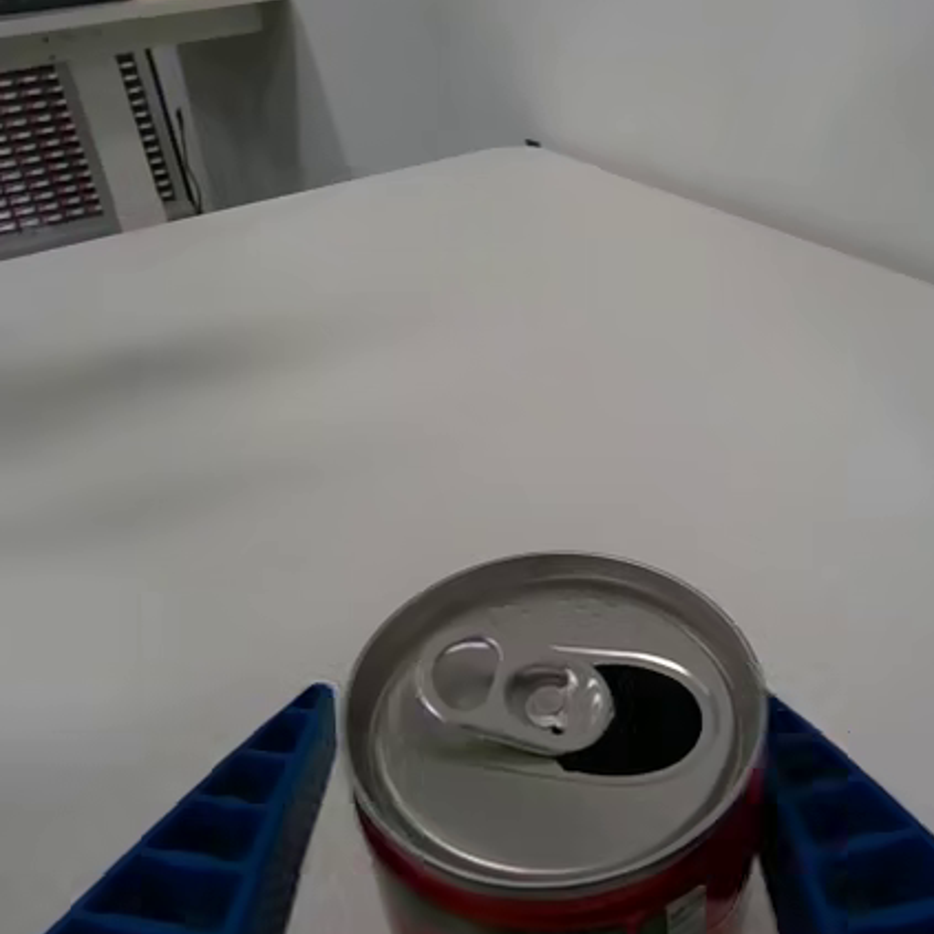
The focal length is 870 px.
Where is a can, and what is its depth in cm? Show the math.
Pixel: (561, 815)
Edge pixels: (374, 855), (751, 855)
Span in pixels = 751 - 374 = 377 px
Actual span ≈ 4.4 cm
Distance from the camera = focal length × actual span / span in pixels = 870 × 4.4 / 377 = 10.2 cm
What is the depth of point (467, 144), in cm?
93.6
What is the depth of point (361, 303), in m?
0.499
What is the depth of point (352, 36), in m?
1.141
